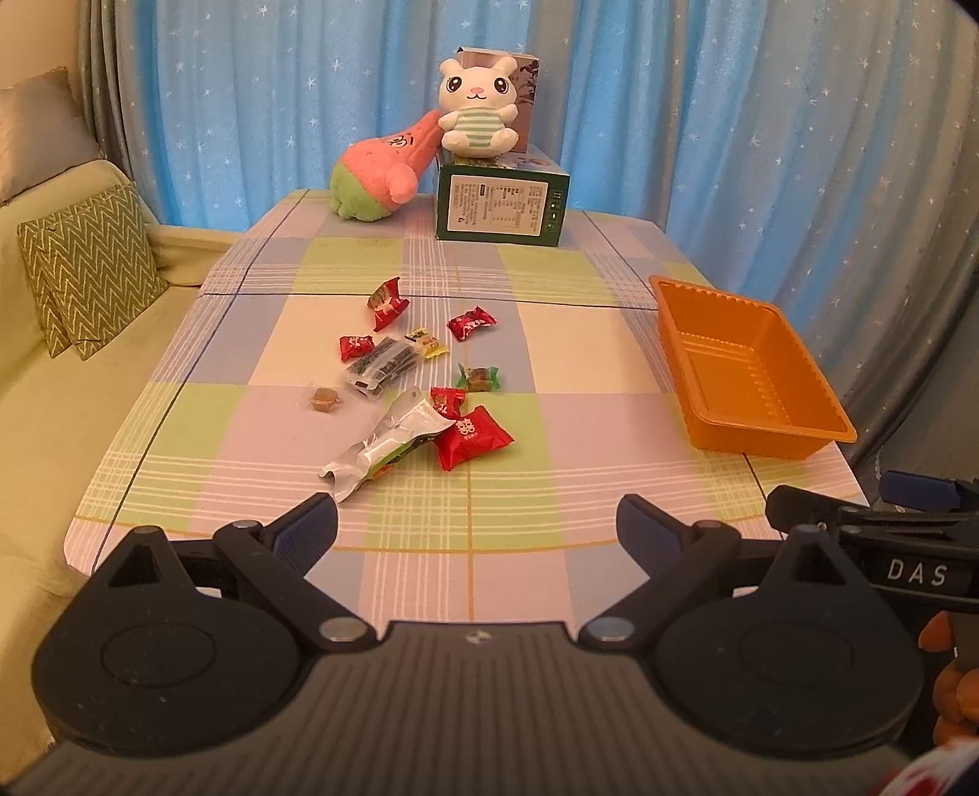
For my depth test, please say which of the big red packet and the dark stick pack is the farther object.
Of the big red packet and the dark stick pack, the one with the larger depth is the dark stick pack.
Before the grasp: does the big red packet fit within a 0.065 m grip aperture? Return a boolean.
True
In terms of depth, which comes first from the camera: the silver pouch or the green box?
Of the two, the silver pouch and the green box, the one nearest the camera is the silver pouch.
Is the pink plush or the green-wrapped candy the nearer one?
Of the pink plush and the green-wrapped candy, the lower depth value goes to the green-wrapped candy.
